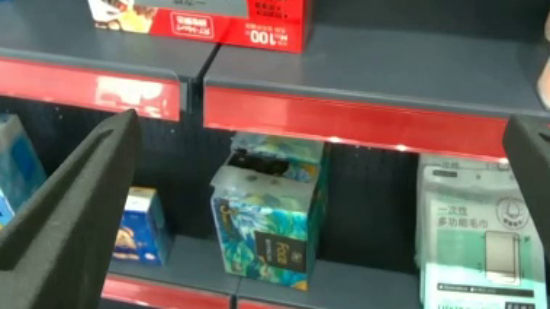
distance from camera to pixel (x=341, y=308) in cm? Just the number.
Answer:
69.9
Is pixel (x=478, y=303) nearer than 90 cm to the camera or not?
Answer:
Yep.
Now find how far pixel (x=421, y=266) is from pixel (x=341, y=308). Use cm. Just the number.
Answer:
13.6
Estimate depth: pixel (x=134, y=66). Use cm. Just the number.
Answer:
46.5
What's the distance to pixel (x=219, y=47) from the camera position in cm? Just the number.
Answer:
50.7
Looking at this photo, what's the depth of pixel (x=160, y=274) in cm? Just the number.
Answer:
72.3
